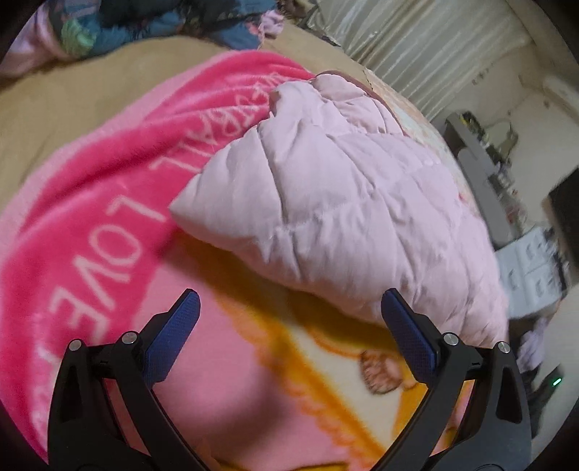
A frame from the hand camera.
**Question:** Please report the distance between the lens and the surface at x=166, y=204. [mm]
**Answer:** 174 millimetres

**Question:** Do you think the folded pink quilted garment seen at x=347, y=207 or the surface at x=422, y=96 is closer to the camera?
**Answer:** The folded pink quilted garment seen at x=347, y=207

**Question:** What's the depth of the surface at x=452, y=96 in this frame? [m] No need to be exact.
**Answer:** 1.74 metres

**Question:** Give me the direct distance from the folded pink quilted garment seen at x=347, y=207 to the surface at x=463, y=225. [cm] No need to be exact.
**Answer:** 17 centimetres

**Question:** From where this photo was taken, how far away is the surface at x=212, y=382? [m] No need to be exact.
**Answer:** 0.13 metres

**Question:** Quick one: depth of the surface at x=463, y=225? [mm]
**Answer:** 193 millimetres

